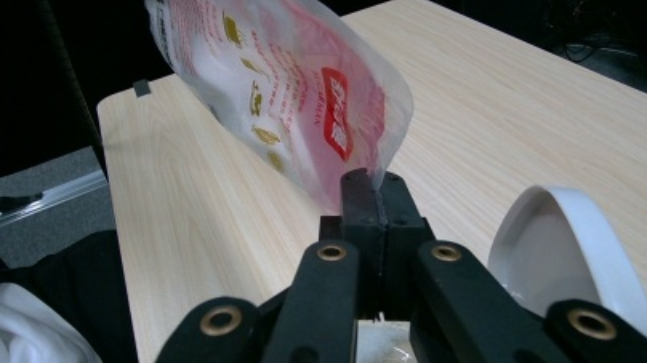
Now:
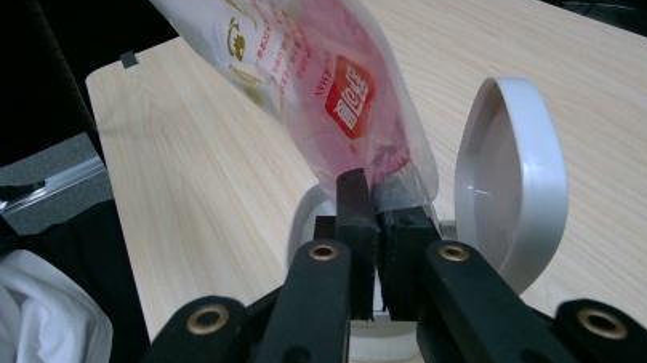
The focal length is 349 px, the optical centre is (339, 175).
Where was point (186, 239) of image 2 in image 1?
[191, 288]
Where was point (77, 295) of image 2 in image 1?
[69, 333]
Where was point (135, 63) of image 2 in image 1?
[148, 92]
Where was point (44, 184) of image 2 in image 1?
[40, 197]
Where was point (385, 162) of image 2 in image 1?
hidden
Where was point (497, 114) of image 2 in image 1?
[543, 217]
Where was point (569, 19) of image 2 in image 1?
[584, 76]
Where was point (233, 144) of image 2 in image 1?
[243, 186]
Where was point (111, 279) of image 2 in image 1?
[106, 319]
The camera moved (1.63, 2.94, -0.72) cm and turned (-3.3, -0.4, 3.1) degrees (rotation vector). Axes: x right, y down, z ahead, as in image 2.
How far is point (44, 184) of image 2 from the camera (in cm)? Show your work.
In image 1: (40, 197)
Lens distortion: small
Without the rotation = (40, 197) rotated by (3.3, 0.4, -3.1) degrees = (46, 193)
Parallax in y = 193 − 184 = 9 px, too small to triangulate
Depth by eye ≈ 124.1 cm
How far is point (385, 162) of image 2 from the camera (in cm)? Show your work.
In image 1: hidden, so can't triangulate
Depth by eye ≈ 10.7 cm
